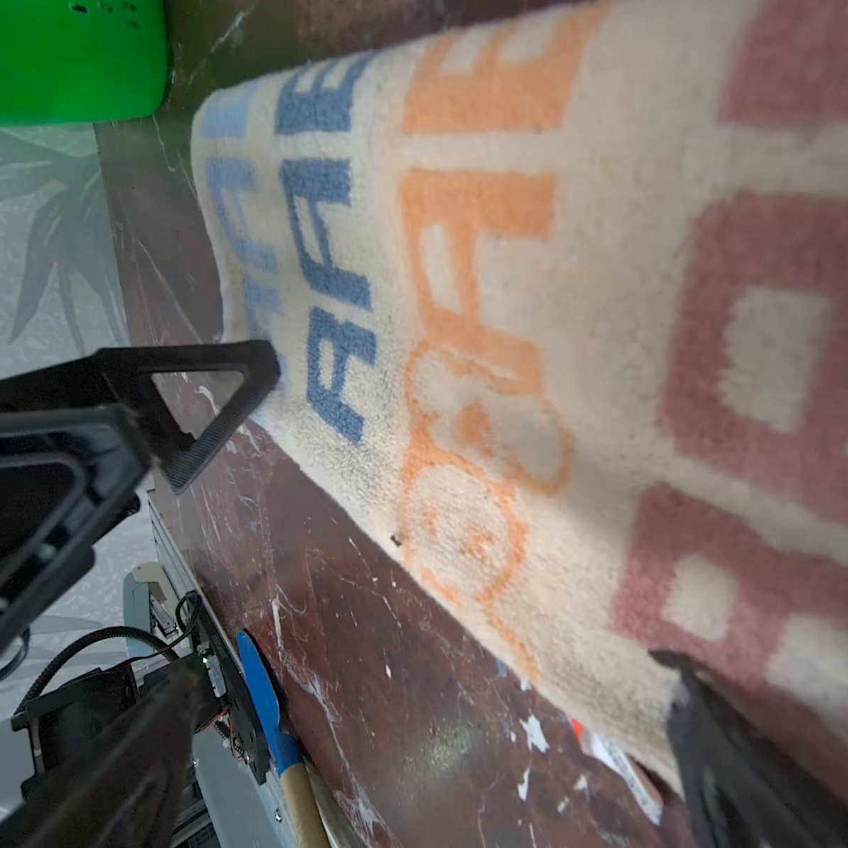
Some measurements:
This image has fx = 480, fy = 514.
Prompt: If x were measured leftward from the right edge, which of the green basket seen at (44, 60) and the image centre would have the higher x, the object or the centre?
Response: The object.

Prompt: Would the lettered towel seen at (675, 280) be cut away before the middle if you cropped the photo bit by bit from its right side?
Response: Yes.

